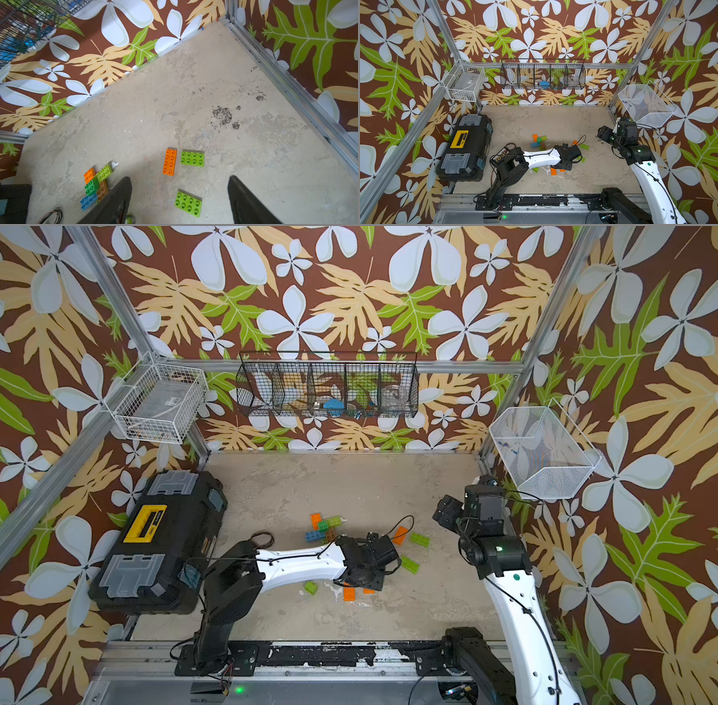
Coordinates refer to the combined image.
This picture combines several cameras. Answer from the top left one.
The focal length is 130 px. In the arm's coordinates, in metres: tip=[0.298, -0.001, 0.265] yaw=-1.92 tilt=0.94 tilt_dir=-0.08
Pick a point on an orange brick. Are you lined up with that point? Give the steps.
Orange brick: at (170, 162)
Spot straight below the gripper: (214, 176)
Error right in the image ≈ -0.117 m
Error up in the image ≈ 0.031 m
Image right, in the arm's axes = (cos(yaw), sin(yaw)) = (cos(-1.92), sin(-1.92)) = (-0.342, -0.940)
Image up, in the arm's axes = (-sin(yaw), cos(yaw)) = (0.940, -0.342)
Move = error right × image right + error up × image up = -0.117 × (-0.342, -0.940) + 0.031 × (0.940, -0.342) = (0.069, 0.099) m
New position = tip + move = (0.298, -0.001) + (0.069, 0.099) = (0.367, 0.098) m
Length of the move = √(0.069² + 0.099²) = 0.121 m
Lined up (within 0.02 m)? 0.121 ≥ 0.02, so no
